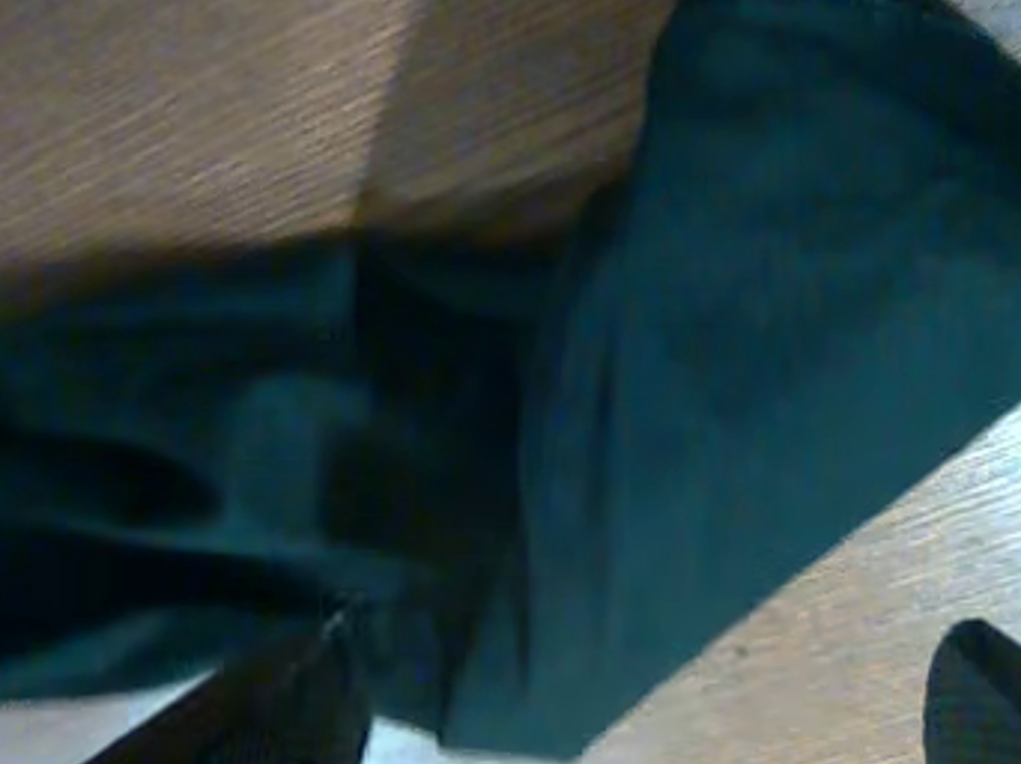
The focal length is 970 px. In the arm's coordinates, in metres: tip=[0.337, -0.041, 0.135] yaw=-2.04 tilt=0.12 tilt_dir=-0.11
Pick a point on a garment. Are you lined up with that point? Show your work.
Garment: pixel (777, 383)
Spot straight below the gripper: (668, 338)
Error right in the picture ≈ 0.021 m
Error up in the picture ≈ -0.008 m
Picture right, in the arm's axes = (cos(yaw), sin(yaw)) = (cos(-2.04), sin(-2.04)) = (-0.452, -0.892)
Picture up, in the arm's axes = (-sin(yaw), cos(yaw)) = (0.892, -0.452)
Move = error right × picture right + error up × picture up = 0.021 × (-0.452, -0.892) + (-0.008) × (0.892, -0.452) = (-0.017, -0.015) m
New position = tip + move = (0.337, -0.041) + (-0.017, -0.015) = (0.320, -0.056) m
Distance to move = √((-0.017)² + (-0.015)²) = 0.023 m
Lined up (within 0.02 m)? 0.023 ≥ 0.02, so no
